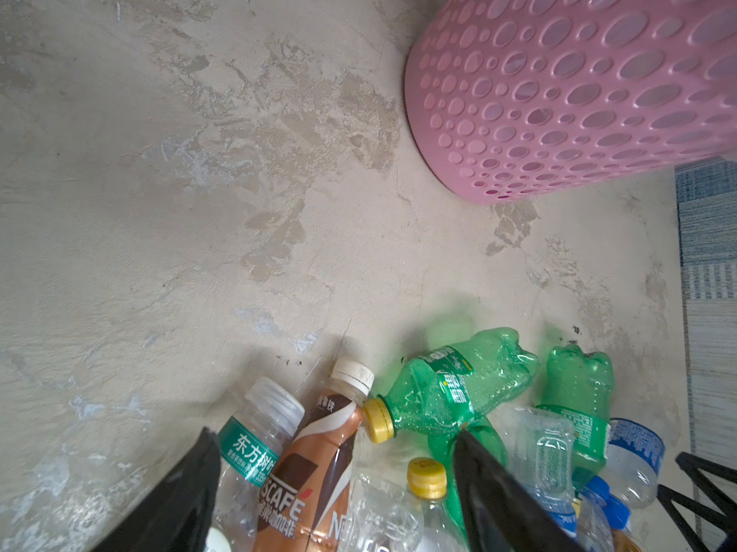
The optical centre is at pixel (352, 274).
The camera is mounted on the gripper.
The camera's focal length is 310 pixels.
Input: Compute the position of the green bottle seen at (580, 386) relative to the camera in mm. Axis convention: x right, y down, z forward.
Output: (263, 118, 333)
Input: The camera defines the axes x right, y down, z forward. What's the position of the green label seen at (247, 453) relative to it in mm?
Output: (-53, 103, 185)
